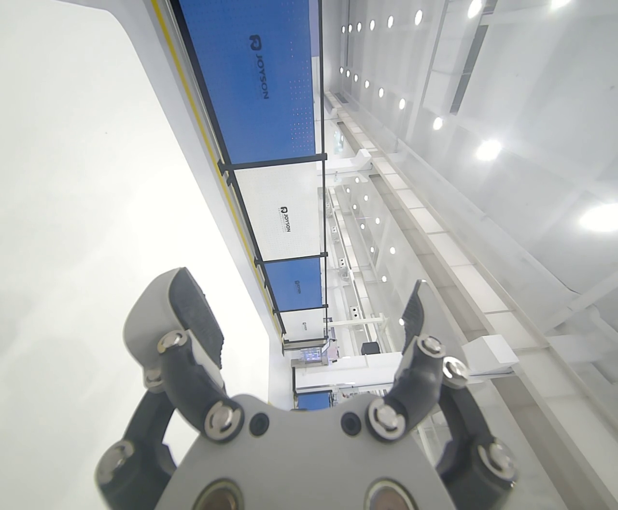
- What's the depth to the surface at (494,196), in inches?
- Approx. 112 inches.
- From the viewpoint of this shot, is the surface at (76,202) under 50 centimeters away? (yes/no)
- Yes.
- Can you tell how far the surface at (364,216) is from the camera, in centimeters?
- Approx. 629 centimeters.
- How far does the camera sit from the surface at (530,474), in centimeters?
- Approx. 234 centimeters.
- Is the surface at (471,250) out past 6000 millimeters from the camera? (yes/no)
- No.
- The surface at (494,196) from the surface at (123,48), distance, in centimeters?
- Approx. 381 centimeters.
